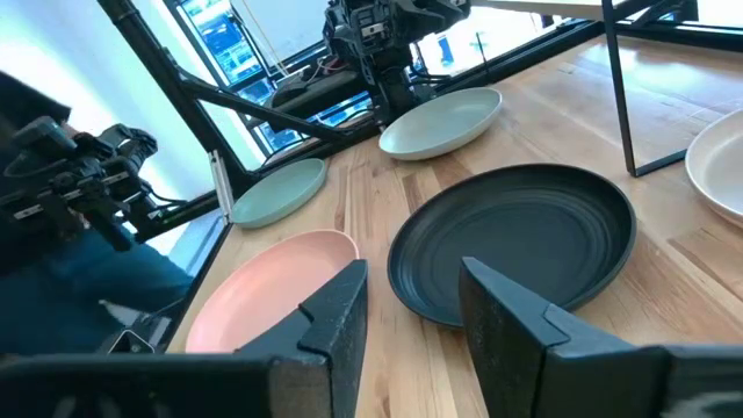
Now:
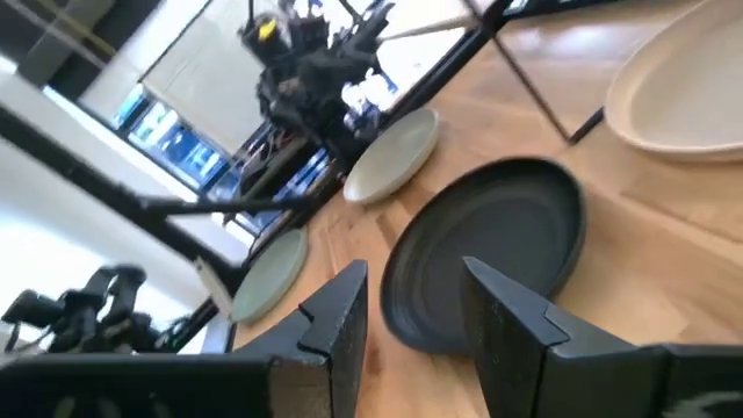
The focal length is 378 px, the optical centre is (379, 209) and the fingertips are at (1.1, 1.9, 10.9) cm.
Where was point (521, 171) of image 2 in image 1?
[574, 183]
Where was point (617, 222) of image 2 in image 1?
[656, 266]
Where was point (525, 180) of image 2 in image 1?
[574, 193]
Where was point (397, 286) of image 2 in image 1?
[408, 247]
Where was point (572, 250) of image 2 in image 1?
[605, 276]
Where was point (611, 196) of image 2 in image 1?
[657, 240]
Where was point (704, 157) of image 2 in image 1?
out of view
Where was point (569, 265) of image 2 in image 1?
[597, 289]
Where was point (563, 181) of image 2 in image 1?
[616, 209]
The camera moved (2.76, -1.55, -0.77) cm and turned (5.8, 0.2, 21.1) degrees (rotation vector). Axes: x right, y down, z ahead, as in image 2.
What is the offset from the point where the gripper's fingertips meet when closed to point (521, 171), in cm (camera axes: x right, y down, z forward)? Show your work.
In image 1: (574, 183)
Lens distortion: small
Without the rotation = (574, 183) rotated by (-5.8, -0.2, -21.1) degrees = (555, 153)
Disparity in x = 555 − 521 = 34 px
Pixels from centre = 555 − 379 = 176 px
Depth = (focal length × move right − pixels from centre × move ahead) / disparity = (378 × 2.76 − 176 × (-0.77)) / 34 = (1043.28 − (-135.52)) / 34 = 1178.8 / 34 = 34.7 cm
Right of the camera = (x − centre x) × depth / focal length = (521 − 379) × 34.7 / 378 = 13.0 cm
Down from the camera = (y − centre y) × depth / focal length = (171 − 209) × 34.7 / 378 = -3.5 cm
Offset = (right, down, depth) − fingertips = (13.0, -3.5, 34.7) − (1.1, 1.9, 10.9) = (11.9, -5.4, 23.8) cm
Between the fingers? no
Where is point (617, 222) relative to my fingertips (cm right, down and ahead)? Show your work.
In image 1: (656, 266)
Lens distortion: small
Without the rotation = (656, 266) rotated by (-5.8, -0.2, -21.1) degrees = (665, 200)
Disparity in x = 665 − 617 = 48 px
Pixels from centre = 665 − 379 = 286 px
Depth = (focal length × move right − pixels from centre × move ahead) / disparity = (378 × 2.76 − 286 × (-0.77)) / 48 = (1043.28 − (-220.22)) / 48 = 1263.5 / 48 = 26.3 cm
Right of the camera = (x − centre x) × depth / focal length = (617 − 379) × 26.3 / 378 = 16.6 cm
Down from the camera = (y − centre y) × depth / focal length = (222 − 209) × 26.3 / 378 = 0.9 cm
Offset = (right, down, depth) − fingertips = (16.6, 0.9, 26.3) − (1.1, 1.9, 10.9) = (15.5, -1.0, 15.4) cm
Between the fingers? no
